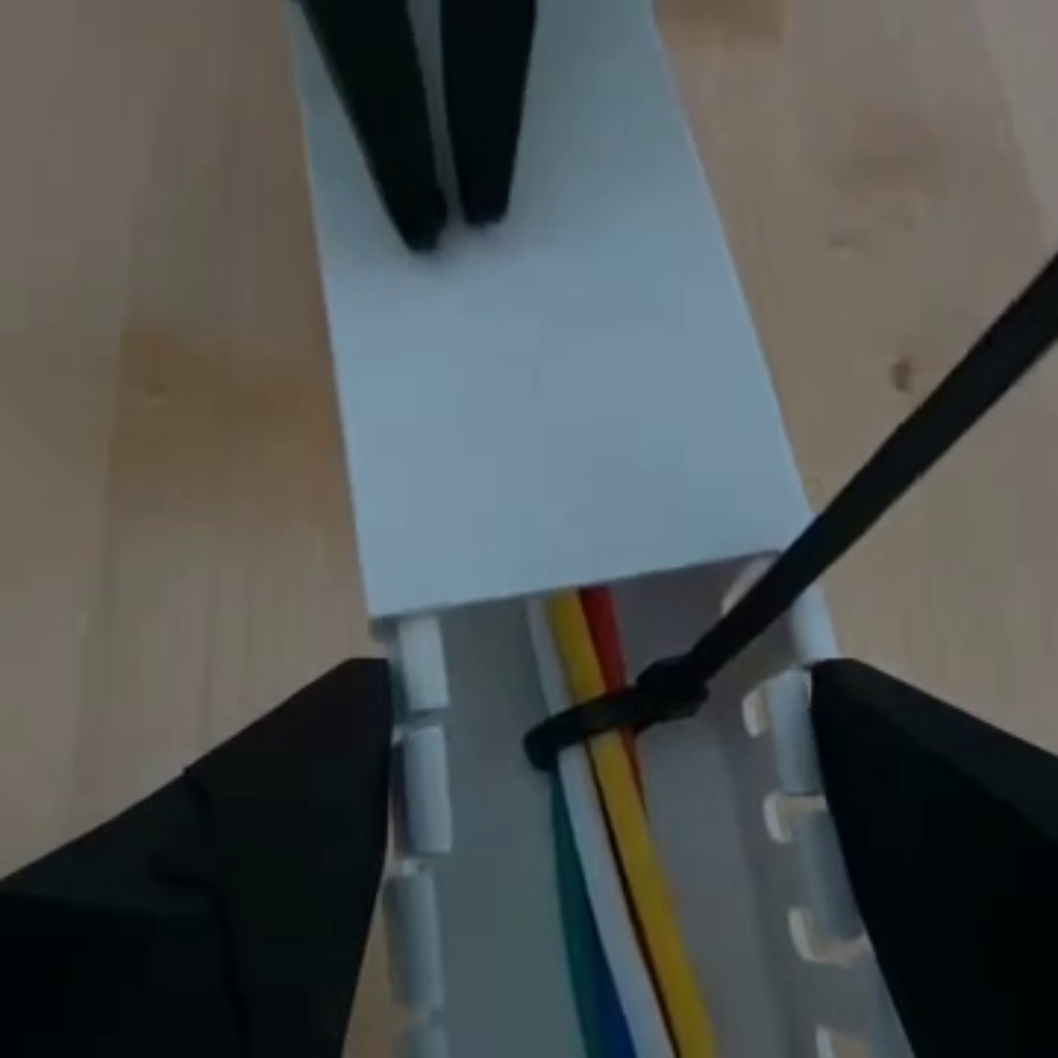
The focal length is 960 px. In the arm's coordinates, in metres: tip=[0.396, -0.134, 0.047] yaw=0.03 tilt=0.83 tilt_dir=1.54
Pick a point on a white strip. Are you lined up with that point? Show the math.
White strip: at (577, 780)
Where the gripper would land if lowered vertically: (576, 736)
Offset right in the picture ≈ 0.000 m
Offset up in the picture ≈ -0.005 m
Picture right, in the arm's axes = (cos(yaw), sin(yaw)) = (cos(0.03), sin(0.03)) = (1.000, 0.030)
Picture up, in the arm's axes = (-sin(yaw), cos(yaw)) = (-0.030, 1.000)
Move = offset right × picture right + offset up × picture up = 0.000 × (1.000, 0.030) + (-0.005) × (-0.030, 1.000) = (0.000, -0.005) m
New position = tip + move = (0.396, -0.134) + (0.000, -0.005) = (0.396, -0.139) m
Distance to move = √(0.000² + (-0.005)²) = 0.005 m
Lined up (within 0.02 m)? 0.005 < 0.02, so yes
